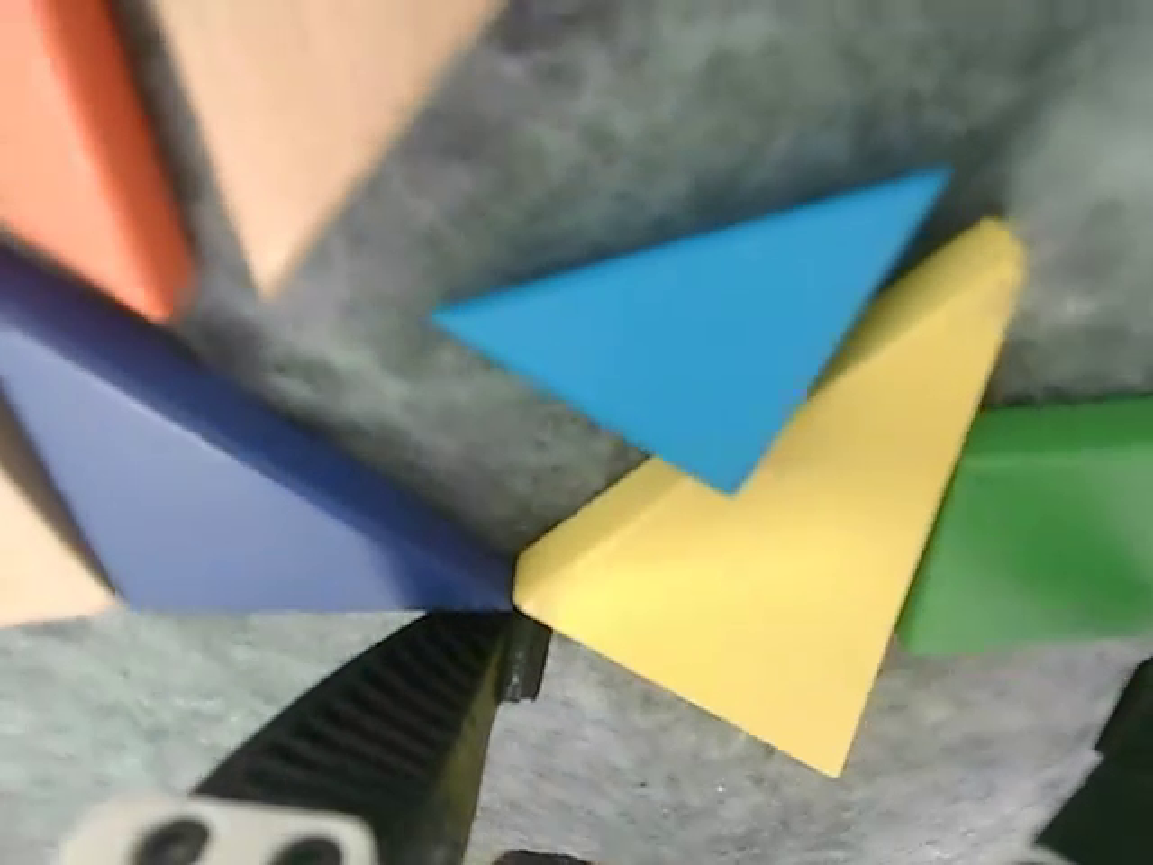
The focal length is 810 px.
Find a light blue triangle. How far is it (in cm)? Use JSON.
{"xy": [703, 341], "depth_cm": 7.7}
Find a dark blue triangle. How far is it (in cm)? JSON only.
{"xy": [197, 485], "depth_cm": 9.1}
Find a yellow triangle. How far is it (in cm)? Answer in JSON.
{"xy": [793, 579], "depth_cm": 9.8}
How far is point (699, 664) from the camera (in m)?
0.107
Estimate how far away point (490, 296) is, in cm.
8.0
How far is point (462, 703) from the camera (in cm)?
9.4
